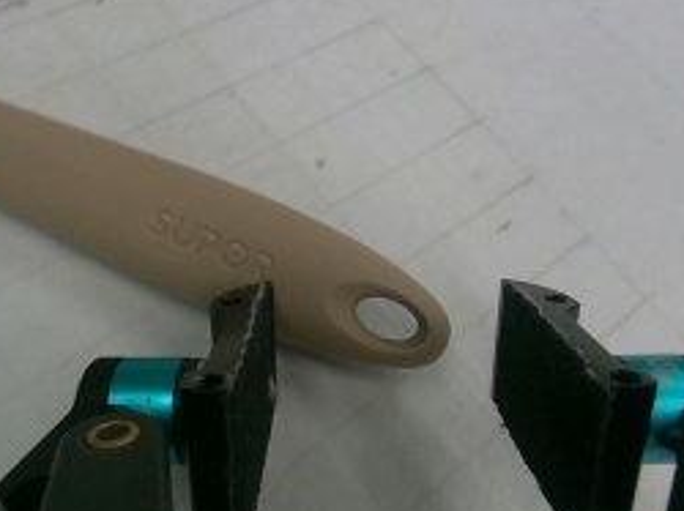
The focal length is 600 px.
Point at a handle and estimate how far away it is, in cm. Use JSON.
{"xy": [173, 225], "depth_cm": 9.4}
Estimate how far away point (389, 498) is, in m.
0.107
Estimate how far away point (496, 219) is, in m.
0.136
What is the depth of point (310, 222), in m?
0.094
